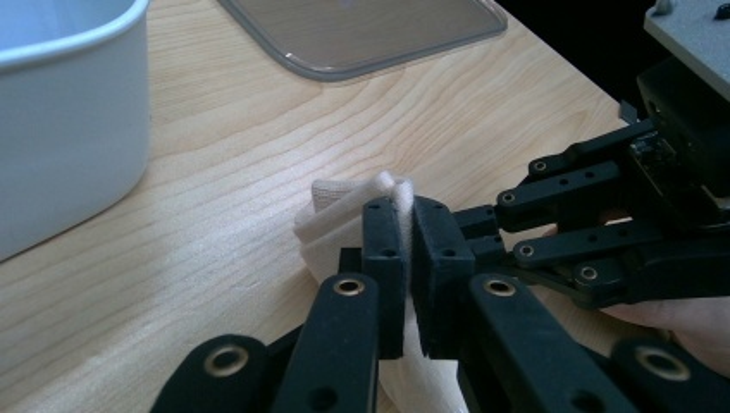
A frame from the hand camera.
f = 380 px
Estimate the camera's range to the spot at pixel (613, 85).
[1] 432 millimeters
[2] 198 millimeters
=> 1
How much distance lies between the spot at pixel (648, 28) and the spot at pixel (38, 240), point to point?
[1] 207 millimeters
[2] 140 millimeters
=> 1
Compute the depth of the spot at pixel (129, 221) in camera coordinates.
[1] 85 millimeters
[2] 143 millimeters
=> 2
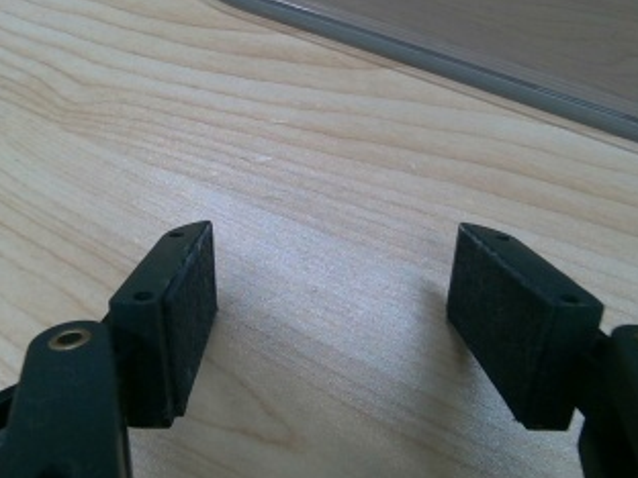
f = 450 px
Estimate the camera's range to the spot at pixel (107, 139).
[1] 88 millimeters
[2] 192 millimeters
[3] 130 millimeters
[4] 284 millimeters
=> 3
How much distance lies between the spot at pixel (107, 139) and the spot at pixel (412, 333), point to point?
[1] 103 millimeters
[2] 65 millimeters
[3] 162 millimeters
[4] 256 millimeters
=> 1
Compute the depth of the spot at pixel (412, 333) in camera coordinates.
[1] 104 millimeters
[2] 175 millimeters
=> 1
